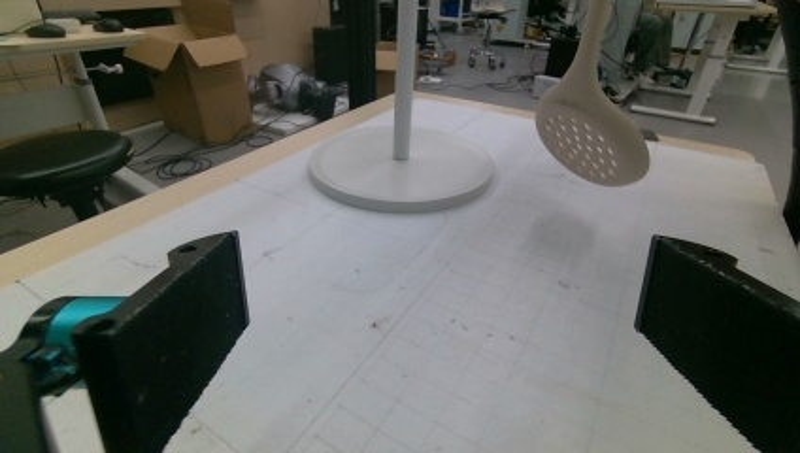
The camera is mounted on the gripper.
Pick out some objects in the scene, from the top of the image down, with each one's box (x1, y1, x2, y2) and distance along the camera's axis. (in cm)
- cardboard box: [125, 0, 253, 143], 193.8 cm
- beige slotted spoon: [536, 0, 649, 187], 33.0 cm
- white desk: [630, 2, 775, 125], 256.1 cm
- black computer mouse: [92, 19, 125, 32], 135.6 cm
- black computer mouse: [25, 23, 66, 38], 125.1 cm
- white desk: [0, 25, 157, 194], 155.9 cm
- white desk: [0, 96, 800, 453], 28.1 cm
- white round stand: [309, 126, 494, 213], 45.1 cm
- black stool: [0, 130, 134, 221], 93.4 cm

